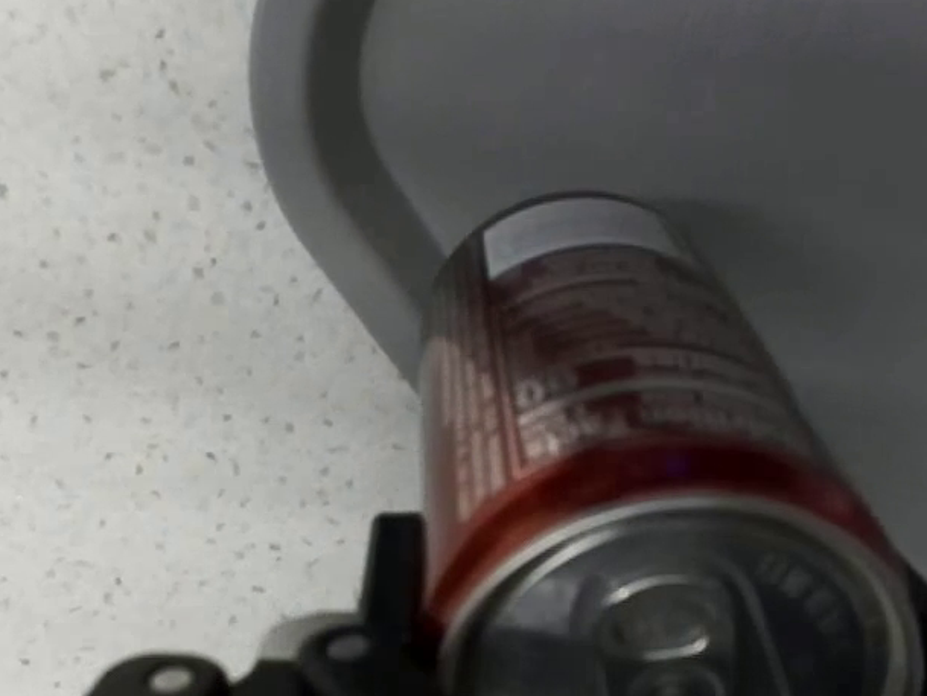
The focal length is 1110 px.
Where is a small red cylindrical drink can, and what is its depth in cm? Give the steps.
Pixel: (673, 611)
Opposite edges: (438, 661), (807, 424)
Span in pixels = √((807 - 438)² + (661 - 424)²) = 439 px
Real span ≈ 5.3 cm
Distance = focal length · real span / span in pixels = 1110 · 5.3 / 439 = 13.4 cm
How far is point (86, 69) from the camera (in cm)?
22.8
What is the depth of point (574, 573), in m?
0.127
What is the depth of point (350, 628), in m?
0.128
